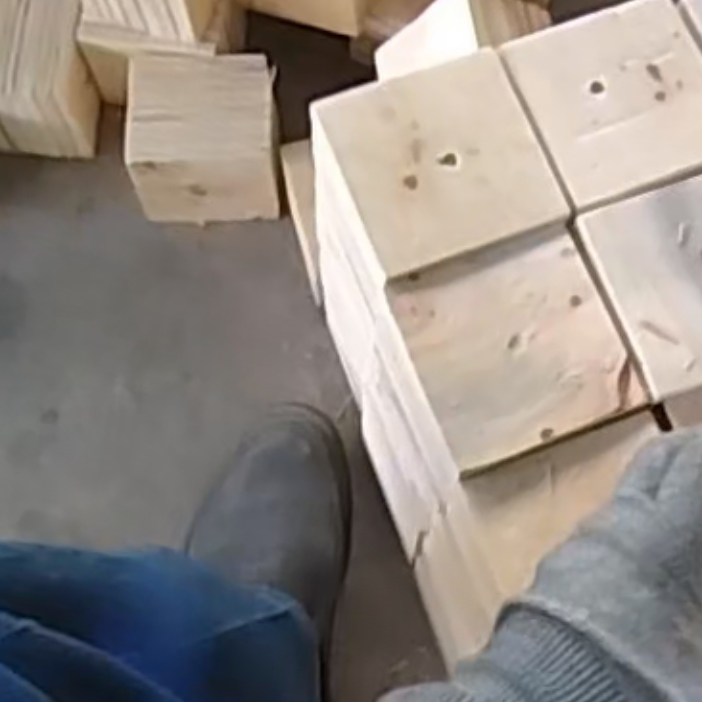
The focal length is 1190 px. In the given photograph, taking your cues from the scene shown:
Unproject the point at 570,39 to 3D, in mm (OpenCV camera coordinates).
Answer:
(104, -148, 558)

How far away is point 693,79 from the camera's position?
552 mm

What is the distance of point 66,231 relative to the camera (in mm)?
879

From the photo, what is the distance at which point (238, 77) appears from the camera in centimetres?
80.3

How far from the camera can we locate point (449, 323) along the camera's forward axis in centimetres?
51.3

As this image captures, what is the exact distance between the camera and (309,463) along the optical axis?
0.757m

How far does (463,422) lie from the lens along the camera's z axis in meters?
0.497

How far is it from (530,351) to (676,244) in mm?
85

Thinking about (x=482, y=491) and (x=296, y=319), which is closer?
(x=482, y=491)

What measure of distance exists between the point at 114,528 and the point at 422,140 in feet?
1.273

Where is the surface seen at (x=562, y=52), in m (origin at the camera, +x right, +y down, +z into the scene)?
(0.100, -0.141, 0.554)

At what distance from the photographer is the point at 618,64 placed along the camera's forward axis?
0.552 meters

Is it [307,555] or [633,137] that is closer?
[633,137]

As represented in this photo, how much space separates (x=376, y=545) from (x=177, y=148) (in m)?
0.289

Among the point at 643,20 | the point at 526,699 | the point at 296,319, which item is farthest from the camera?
the point at 296,319

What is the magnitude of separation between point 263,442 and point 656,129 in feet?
1.123

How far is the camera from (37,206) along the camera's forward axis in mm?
886

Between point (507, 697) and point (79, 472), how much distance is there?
0.501 meters

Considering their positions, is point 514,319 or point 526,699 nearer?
point 526,699

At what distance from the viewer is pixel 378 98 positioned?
541 millimetres

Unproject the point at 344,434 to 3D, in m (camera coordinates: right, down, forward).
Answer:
(-0.004, 0.055, 0.797)

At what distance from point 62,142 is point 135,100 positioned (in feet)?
0.303

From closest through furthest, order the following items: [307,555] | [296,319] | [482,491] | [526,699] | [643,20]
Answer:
[526,699], [482,491], [643,20], [307,555], [296,319]
